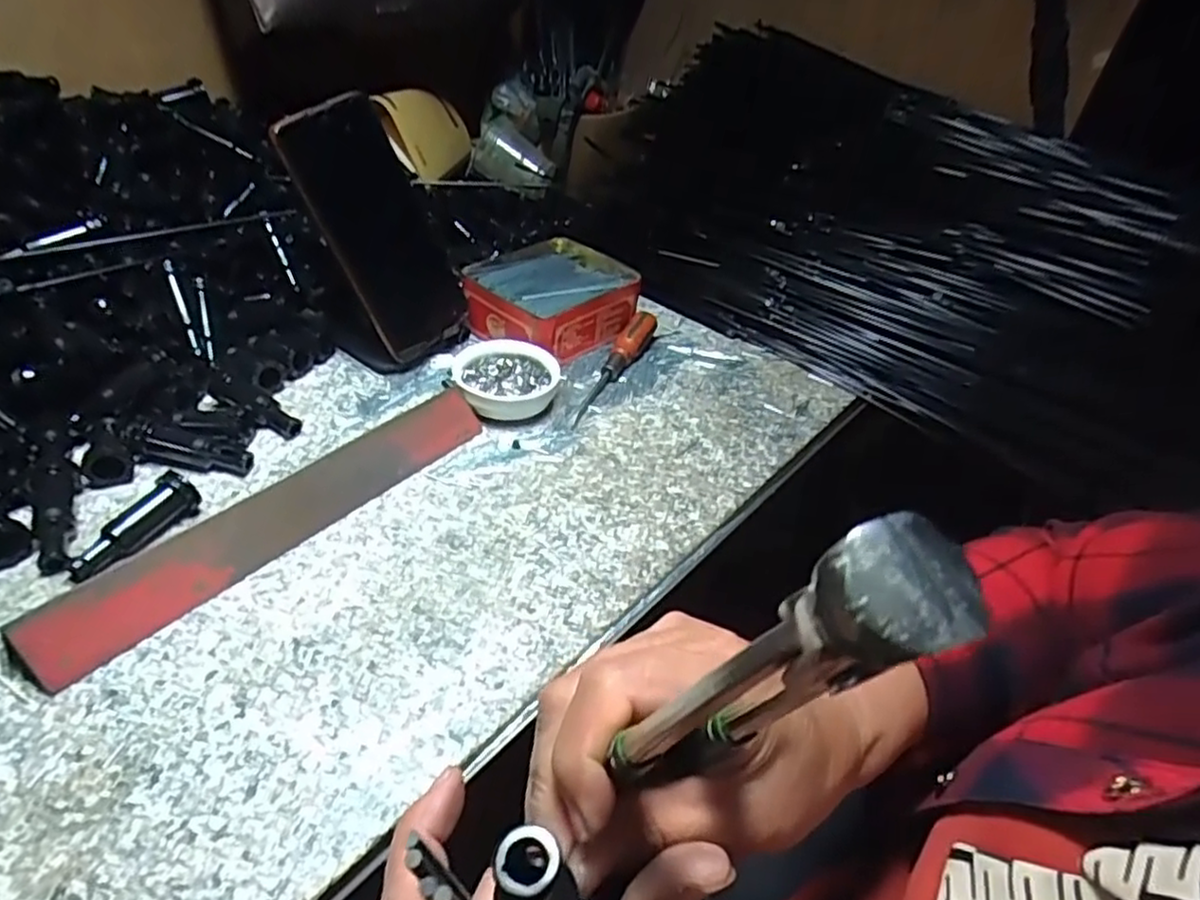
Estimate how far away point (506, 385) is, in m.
0.476
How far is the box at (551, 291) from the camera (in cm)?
56.8
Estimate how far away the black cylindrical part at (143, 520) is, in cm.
35.9
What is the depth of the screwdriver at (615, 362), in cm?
52.8
